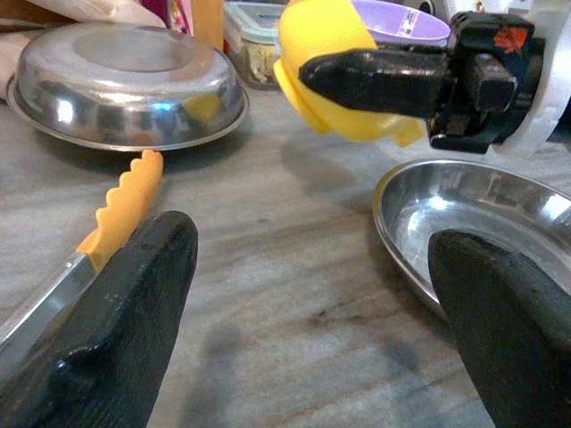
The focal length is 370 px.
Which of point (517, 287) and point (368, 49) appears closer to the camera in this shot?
point (517, 287)

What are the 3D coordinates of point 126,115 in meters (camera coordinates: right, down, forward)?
(-0.101, -0.060, 0.227)

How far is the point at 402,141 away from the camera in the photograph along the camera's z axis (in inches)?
7.94

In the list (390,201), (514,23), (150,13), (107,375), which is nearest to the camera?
(107,375)

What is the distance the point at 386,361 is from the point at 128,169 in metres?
0.19

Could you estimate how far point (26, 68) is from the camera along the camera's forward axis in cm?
23.4

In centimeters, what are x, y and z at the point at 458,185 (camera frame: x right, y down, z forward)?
(11.2, -1.7, 23.8)

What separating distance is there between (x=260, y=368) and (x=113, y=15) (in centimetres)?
29.6

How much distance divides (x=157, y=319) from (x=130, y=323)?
1.1 centimetres

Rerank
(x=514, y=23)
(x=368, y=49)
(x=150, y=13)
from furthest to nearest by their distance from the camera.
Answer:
(x=150, y=13), (x=368, y=49), (x=514, y=23)

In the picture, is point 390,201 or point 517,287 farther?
point 390,201

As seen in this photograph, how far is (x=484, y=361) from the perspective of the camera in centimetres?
7.6

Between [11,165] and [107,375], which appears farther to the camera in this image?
[11,165]

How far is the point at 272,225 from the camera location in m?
0.21

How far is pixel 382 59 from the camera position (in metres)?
0.16

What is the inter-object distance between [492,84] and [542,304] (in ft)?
0.32

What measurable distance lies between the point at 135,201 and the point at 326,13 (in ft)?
0.43

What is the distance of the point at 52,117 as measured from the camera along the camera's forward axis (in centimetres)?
22.6

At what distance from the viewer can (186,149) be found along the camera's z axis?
0.864 feet

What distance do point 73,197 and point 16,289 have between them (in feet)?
0.22

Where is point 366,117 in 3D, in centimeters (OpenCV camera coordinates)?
(4.0, -4.8, 18.4)

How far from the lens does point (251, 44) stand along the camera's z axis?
14.20 inches

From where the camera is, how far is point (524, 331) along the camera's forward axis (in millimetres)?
64
